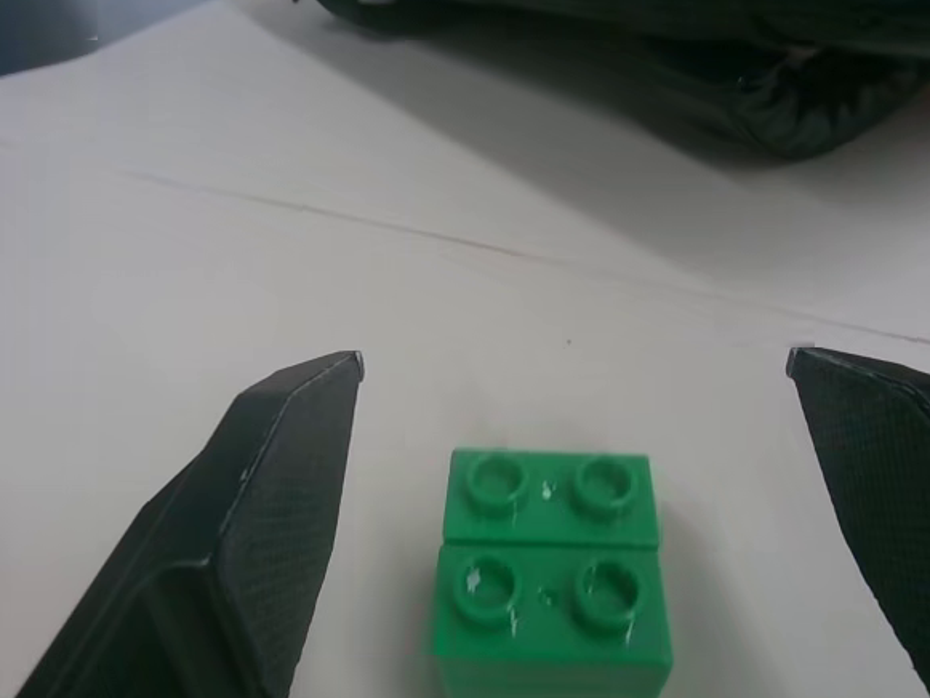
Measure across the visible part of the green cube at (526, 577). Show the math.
Actual span ≈ 3.4 cm
Opposite edges: (436, 577), (661, 577)
Apparent span = 661 - 436 = 225 px
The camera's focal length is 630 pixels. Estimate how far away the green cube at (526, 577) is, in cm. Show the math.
Depth = focal length * actual span / apparent span = 630 * 3.4 / 225 = 9.5 cm
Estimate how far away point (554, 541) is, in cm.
9.8
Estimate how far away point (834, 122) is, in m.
0.233
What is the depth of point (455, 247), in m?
0.206
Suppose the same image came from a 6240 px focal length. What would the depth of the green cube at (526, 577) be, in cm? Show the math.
Depth = focal length * actual span / apparent span = 6240 * 3.4 / 225 = 94.3 cm
